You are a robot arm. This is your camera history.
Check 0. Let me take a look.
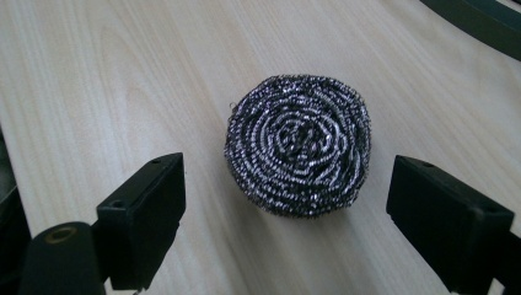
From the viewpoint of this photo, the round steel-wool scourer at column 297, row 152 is 97 mm away.
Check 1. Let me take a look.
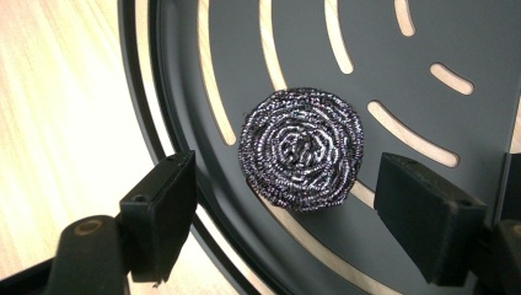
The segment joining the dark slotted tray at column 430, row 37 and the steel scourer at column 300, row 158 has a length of 111 mm.
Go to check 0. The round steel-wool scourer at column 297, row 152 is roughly 55 mm across.
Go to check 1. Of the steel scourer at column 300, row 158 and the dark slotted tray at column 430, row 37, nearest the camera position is the steel scourer.
